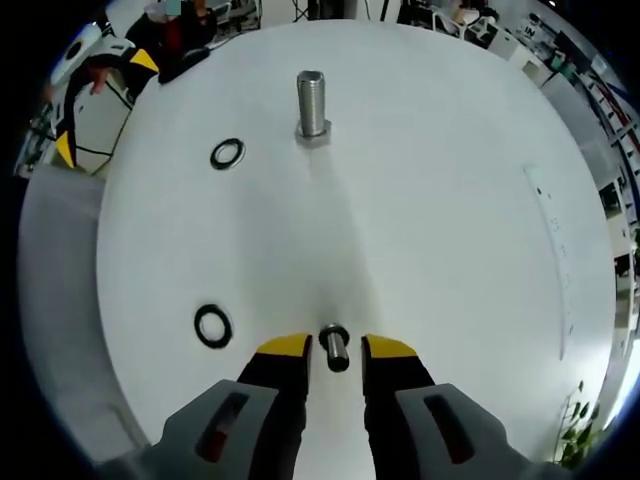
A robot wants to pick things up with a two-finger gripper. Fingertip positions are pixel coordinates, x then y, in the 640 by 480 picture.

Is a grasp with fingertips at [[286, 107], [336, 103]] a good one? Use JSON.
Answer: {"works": true}

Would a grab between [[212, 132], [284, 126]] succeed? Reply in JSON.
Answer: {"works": false, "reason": "misses"}

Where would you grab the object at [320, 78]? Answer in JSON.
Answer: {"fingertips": [[273, 110], [350, 108]]}

